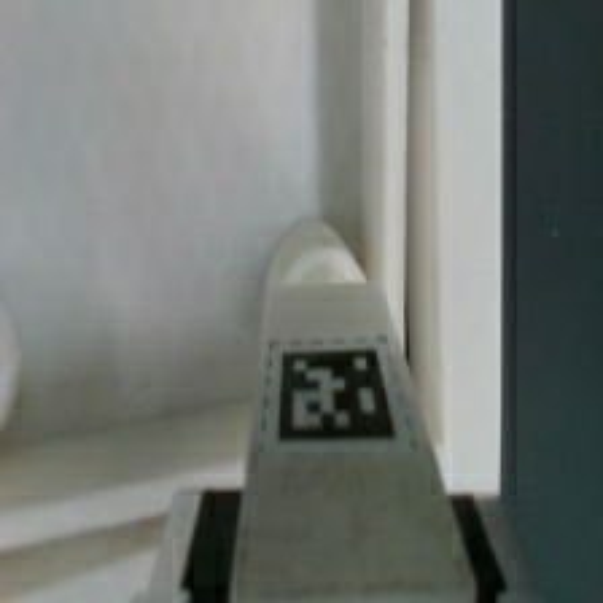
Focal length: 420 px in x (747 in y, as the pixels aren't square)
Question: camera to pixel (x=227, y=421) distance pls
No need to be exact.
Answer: around 0.15 m

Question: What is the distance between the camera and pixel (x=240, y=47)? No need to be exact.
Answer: around 0.14 m

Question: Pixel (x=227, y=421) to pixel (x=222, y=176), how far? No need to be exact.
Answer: around 0.05 m

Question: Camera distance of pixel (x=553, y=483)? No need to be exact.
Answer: around 0.18 m

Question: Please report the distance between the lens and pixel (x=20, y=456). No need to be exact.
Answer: around 0.14 m

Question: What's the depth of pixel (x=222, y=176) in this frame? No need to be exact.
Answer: around 0.14 m

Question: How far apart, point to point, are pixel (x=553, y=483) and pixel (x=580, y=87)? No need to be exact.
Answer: around 0.09 m

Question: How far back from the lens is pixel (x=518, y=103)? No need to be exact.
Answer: around 0.16 m

